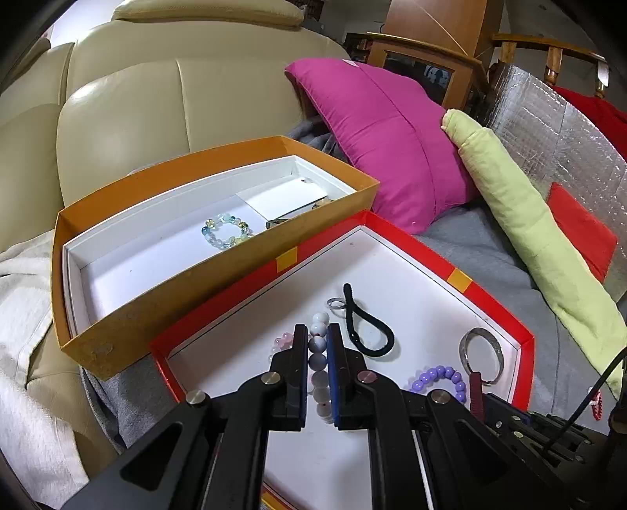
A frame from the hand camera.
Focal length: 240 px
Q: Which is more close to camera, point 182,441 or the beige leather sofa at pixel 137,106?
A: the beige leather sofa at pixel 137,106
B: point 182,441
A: B
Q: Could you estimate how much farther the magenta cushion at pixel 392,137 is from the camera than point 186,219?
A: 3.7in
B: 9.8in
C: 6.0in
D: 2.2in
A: D
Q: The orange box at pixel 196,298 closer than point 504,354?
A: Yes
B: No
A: A
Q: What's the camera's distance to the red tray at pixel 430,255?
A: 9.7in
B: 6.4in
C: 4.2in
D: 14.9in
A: A
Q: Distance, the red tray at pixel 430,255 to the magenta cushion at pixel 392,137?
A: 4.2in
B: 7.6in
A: B
